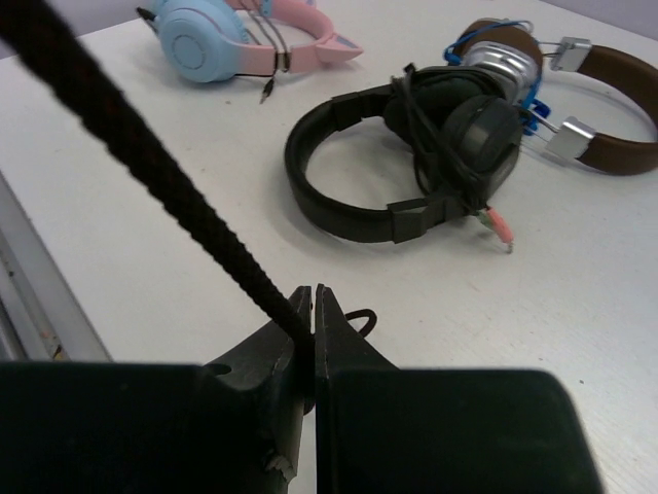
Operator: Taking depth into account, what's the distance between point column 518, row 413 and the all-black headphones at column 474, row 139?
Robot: Estimated: 0.269 meters.
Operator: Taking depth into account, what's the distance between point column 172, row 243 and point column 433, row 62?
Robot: Estimated: 0.365 meters.
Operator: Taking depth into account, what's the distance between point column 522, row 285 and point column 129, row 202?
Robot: Estimated: 0.309 meters.
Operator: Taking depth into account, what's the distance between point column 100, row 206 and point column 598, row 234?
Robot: Estimated: 0.397 meters.
